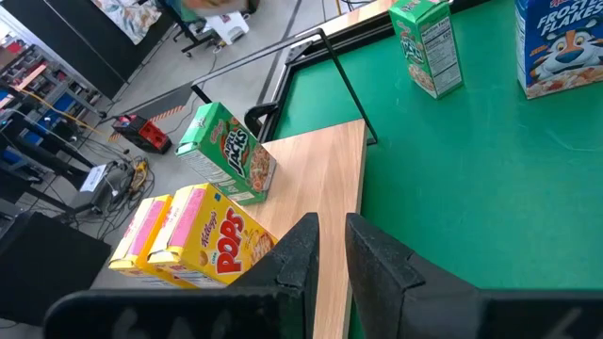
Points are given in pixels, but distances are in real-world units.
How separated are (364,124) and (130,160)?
126.76 inches

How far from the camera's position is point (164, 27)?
223.38 inches

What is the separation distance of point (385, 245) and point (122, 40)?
6217 millimetres

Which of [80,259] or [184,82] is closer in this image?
[80,259]

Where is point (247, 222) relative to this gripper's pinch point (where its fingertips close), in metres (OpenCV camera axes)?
(-0.067, 0.032, 0.198)

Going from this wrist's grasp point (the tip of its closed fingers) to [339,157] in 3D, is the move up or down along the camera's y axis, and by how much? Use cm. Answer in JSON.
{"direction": "up", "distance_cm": 3.8}

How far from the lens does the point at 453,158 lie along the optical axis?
0.35m

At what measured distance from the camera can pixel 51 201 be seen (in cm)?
274.9

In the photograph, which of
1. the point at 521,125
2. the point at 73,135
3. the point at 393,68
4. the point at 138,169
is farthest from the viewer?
the point at 73,135

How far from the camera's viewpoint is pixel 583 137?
295 millimetres

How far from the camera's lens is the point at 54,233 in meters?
1.94

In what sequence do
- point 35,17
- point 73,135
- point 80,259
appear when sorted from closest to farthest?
point 80,259 < point 73,135 < point 35,17

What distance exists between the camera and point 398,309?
6.0 centimetres

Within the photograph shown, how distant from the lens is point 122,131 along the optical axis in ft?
9.14

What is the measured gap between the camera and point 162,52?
521.8cm

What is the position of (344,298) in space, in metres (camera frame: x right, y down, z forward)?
(0.036, 0.115, 0.276)

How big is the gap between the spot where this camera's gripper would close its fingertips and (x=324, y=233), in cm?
22.4

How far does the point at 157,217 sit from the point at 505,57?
464 millimetres

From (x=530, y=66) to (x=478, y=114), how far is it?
7.3 centimetres

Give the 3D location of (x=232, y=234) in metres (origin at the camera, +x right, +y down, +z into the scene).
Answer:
(-0.067, 0.057, 0.285)

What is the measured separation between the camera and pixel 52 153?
10.376 feet

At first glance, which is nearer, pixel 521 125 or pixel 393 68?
pixel 521 125

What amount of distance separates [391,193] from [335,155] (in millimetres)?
83

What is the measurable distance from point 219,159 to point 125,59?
585.3cm

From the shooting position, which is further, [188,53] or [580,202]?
[188,53]

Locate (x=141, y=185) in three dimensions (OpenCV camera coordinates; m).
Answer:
(-1.441, 0.111, 2.693)

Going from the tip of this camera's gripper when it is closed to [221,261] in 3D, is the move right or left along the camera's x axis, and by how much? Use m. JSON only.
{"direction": "left", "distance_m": 0.082}
